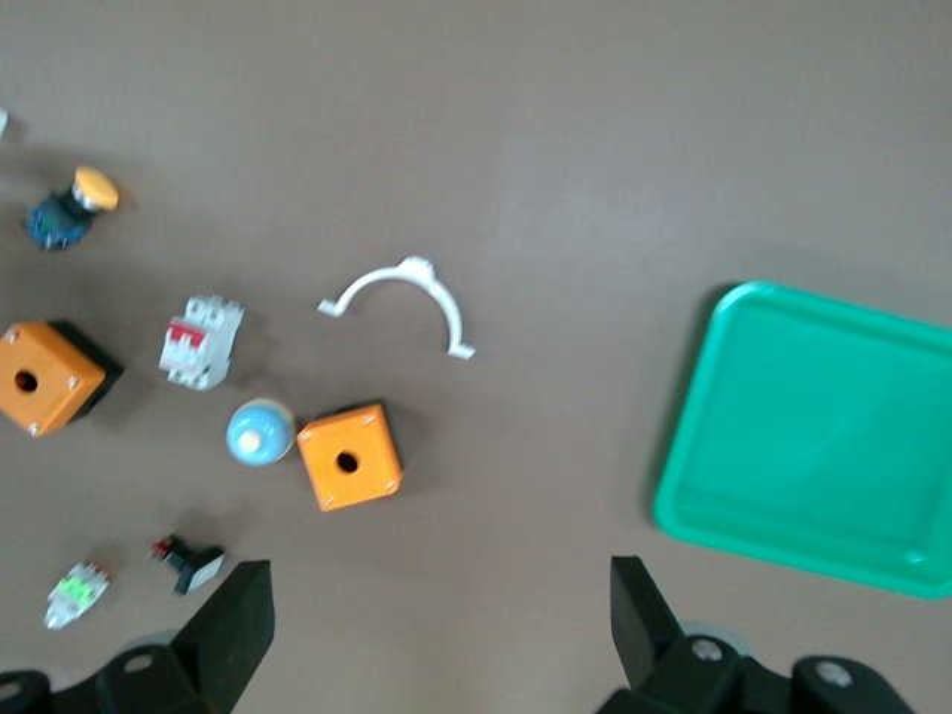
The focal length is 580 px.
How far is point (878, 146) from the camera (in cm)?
53.6
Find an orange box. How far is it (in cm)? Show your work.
Position in the image: (348, 449)
Endpoints: (337, 416), (364, 501)
Span in pixels = sqrt((364 - 337)^2 + (501 - 416)^2) = 89 px
Actual span ≈ 8.2 cm
Distance from the camera = focal length * actual span / span in pixels = 580 * 8.2 / 89 = 53.4 cm
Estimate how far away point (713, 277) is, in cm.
55.7
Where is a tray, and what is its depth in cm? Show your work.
Position in the image: (811, 452)
Endpoints: (798, 567), (862, 308)
Span in pixels = sqrt((862 - 798)^2 + (567 - 308)^2) = 267 px
Actual span ≈ 26.1 cm
Distance from the camera = focal length * actual span / span in pixels = 580 * 26.1 / 267 = 56.7 cm
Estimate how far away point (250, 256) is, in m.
0.56
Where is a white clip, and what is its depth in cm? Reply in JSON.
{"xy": [414, 271], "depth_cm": 54.5}
